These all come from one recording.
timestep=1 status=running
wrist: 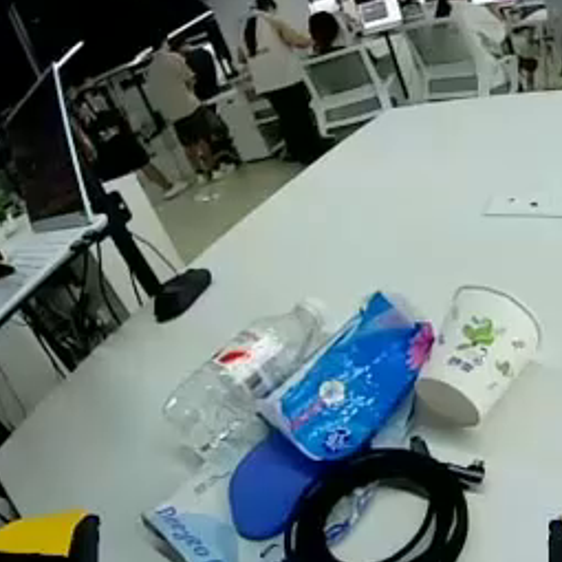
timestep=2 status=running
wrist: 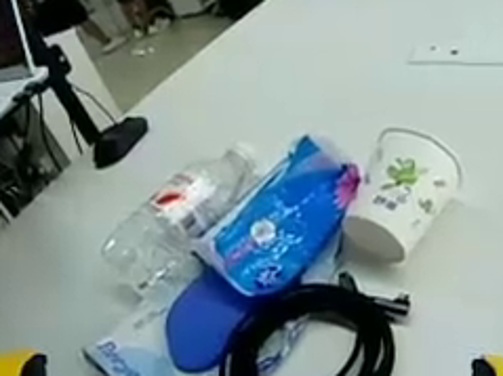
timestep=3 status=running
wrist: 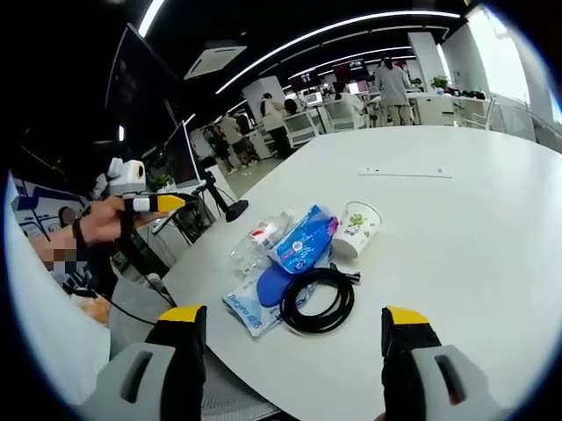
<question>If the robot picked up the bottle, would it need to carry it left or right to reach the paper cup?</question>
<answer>Right</answer>
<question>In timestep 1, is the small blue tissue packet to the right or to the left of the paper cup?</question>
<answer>Left</answer>
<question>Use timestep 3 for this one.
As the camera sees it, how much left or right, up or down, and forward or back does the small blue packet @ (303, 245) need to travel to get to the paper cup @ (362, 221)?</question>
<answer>Right 9.3 cm; up 4.5 cm; back 4.7 cm</answer>
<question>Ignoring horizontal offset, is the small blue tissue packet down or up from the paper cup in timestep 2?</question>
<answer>Down</answer>
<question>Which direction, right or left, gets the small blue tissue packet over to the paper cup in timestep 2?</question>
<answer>Right</answer>
